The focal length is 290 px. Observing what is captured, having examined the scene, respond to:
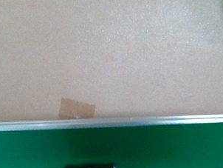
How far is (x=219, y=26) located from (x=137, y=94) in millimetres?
83

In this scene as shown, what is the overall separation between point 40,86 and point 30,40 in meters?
0.04

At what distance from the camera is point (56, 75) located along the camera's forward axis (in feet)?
0.80

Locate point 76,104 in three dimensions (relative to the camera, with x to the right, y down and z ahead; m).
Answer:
(-0.029, 0.018, 0.241)

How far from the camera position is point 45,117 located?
24.5 centimetres

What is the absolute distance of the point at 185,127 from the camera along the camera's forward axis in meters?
0.16

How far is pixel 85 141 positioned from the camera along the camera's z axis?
0.17 metres

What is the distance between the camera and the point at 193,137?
16.0 cm

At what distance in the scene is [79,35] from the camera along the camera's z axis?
9.44 inches

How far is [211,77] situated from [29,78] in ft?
0.49

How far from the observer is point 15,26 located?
24.7cm

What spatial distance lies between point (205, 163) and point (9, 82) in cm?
17.3

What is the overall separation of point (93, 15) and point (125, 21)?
2.7 cm

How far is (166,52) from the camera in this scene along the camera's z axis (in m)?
0.23

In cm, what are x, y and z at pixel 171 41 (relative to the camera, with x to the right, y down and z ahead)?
(4.7, -3.3, 23.1)

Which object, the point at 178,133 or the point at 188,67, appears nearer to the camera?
the point at 178,133

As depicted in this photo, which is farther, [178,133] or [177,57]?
[177,57]

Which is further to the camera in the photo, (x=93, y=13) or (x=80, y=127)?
(x=93, y=13)

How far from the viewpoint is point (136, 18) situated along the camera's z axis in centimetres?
23.4

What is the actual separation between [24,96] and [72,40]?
6.2 cm

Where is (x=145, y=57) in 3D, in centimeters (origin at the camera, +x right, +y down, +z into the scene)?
(2.8, -2.1, 23.3)
